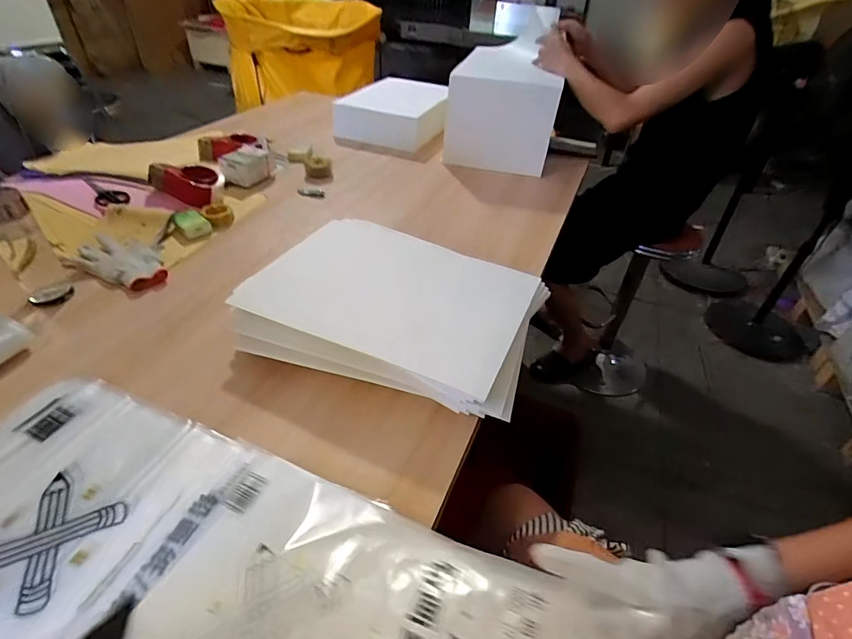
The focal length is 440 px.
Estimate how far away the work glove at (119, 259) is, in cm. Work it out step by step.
Edges: (80, 248), (167, 278)
Physical size ~ 17.6 cm
Size in the image = sqrt((167 - 80)**2 + (278 - 248)**2) = 92 px
Depth = focal length * physical size / size in the image = 440 * 17.6 / 92 = 84.2 cm
